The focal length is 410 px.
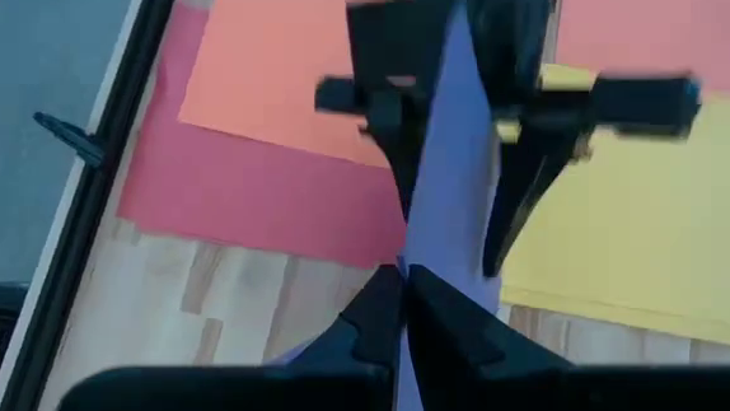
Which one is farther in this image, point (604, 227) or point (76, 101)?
point (76, 101)

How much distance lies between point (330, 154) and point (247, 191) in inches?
3.52

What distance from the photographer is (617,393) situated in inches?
1.35

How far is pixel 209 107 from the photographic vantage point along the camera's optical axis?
1.381 feet

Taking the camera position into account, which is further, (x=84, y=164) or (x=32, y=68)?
(x=32, y=68)

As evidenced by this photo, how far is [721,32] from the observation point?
1.487 feet

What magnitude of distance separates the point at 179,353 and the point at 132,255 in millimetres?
104

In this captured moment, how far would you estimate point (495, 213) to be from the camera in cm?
19.9

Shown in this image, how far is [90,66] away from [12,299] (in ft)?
3.010

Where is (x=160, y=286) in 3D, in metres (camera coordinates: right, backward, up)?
(-0.194, -0.389, -0.078)

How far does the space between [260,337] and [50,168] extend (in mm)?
1154

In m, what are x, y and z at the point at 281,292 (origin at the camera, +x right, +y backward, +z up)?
(-0.080, -0.392, -0.083)

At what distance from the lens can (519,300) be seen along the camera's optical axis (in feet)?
1.285

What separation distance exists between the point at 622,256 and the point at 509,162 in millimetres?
290

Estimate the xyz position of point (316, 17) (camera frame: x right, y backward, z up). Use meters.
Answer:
(-0.052, -0.443, 0.200)

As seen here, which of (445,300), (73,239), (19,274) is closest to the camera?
(445,300)

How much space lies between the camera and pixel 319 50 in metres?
0.436

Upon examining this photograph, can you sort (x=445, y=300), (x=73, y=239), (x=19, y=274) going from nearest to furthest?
(x=445, y=300) < (x=73, y=239) < (x=19, y=274)

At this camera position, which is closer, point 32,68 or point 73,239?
point 73,239

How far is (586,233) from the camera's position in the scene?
15.90 inches

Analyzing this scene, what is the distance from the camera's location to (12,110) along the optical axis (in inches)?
47.81

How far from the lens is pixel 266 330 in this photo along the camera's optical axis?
0.386m

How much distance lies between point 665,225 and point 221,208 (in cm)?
44.3
